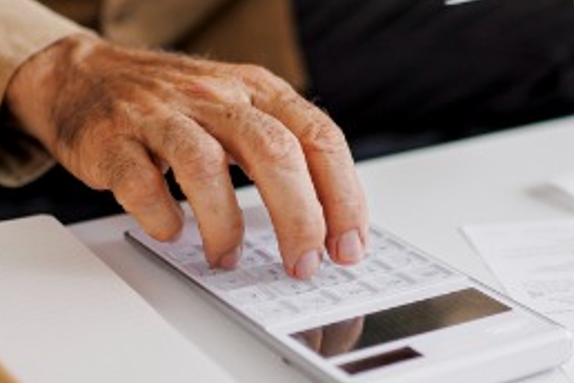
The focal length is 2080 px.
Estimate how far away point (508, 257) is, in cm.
79.2
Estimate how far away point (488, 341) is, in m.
0.69
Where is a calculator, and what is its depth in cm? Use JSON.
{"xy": [374, 319], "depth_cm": 70.7}
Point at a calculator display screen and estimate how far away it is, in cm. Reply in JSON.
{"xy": [399, 321], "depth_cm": 70.5}
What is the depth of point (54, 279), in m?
0.74
